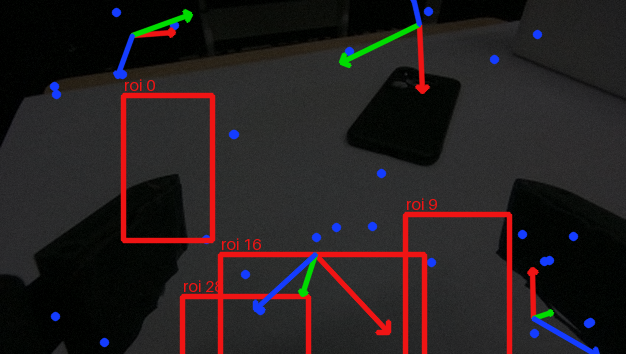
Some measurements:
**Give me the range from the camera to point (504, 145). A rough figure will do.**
I'd estimate 275 mm.

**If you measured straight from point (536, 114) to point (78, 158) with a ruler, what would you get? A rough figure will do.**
That's roughly 419 mm.

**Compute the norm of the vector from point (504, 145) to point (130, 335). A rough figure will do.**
About 297 mm.

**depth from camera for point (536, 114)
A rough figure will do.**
317 mm or so.

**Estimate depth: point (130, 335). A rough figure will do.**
Maybe 67 mm.

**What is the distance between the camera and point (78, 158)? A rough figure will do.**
It's roughly 257 mm from the lens.

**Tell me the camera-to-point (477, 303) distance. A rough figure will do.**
Point (477, 303) sits about 165 mm away.

